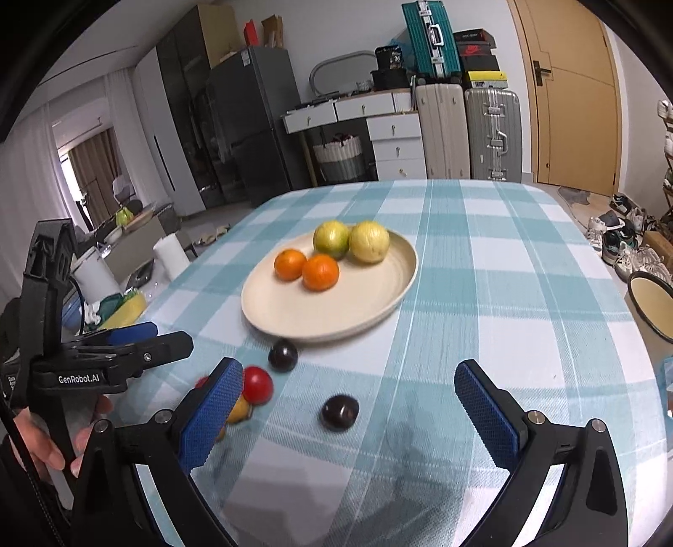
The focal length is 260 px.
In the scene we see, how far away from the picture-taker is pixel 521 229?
310mm

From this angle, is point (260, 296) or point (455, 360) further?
point (260, 296)

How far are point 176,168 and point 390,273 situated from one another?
3.224 meters

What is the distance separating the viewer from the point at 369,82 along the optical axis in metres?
1.435

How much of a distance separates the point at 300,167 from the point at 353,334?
208.0cm

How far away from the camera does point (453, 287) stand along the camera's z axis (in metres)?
0.252

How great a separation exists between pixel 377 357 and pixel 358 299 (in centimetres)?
7.3

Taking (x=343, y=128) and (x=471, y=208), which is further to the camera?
(x=343, y=128)

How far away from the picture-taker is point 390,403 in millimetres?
173

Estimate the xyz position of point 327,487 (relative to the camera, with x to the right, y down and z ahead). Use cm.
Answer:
(-1.4, 12.7, 13.2)

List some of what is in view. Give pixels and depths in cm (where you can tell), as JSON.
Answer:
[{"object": "round basin", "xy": [652, 303]}, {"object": "tomato", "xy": [258, 384], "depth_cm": 17.8}, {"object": "plate", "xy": [337, 312], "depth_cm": 25.6}]

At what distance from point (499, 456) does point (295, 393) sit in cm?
16.5

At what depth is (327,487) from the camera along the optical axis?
0.433 ft

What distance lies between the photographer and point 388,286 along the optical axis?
0.268m

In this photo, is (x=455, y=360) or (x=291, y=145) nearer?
(x=455, y=360)

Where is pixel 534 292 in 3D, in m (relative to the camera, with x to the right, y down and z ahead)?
(0.193, 0.001, 0.218)

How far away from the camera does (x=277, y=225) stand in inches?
19.12

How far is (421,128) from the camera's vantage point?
4.432 feet
